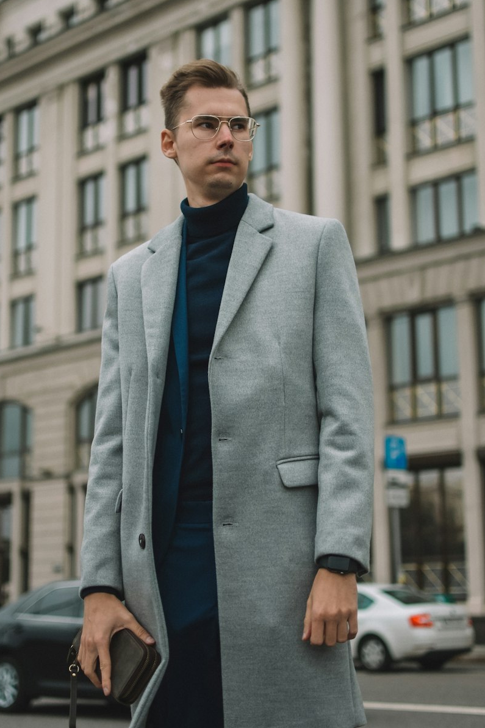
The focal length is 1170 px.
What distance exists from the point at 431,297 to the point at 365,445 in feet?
81.5

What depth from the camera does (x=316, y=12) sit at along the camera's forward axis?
2997cm

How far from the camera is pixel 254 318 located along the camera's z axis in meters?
2.69

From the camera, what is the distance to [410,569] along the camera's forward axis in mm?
26855

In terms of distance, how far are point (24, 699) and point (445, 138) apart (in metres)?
19.0

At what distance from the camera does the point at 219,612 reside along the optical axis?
2.52m

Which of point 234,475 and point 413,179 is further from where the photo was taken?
point 413,179

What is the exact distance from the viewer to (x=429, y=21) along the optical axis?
1106 inches

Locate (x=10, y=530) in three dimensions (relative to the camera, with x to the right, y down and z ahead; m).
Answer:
(-7.52, 5.40, 38.01)

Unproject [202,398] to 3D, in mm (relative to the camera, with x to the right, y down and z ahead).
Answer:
(-92, 78, 2671)

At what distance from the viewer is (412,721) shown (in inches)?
394

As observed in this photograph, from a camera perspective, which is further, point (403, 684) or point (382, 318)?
point (382, 318)

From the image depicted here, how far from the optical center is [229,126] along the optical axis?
2848 mm

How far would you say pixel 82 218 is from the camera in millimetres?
37308

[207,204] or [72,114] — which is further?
[72,114]

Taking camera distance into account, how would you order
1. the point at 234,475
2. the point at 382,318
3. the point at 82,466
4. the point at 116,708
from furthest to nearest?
the point at 82,466 → the point at 382,318 → the point at 116,708 → the point at 234,475

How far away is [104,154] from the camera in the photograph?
120ft

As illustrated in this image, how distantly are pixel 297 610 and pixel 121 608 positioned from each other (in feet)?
1.39

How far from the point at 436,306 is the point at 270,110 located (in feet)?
26.6

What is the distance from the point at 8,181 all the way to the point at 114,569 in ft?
127

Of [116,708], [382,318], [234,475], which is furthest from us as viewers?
[382,318]

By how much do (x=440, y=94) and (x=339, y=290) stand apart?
2635cm

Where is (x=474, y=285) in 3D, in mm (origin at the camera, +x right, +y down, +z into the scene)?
(5156, -1738, 26131)
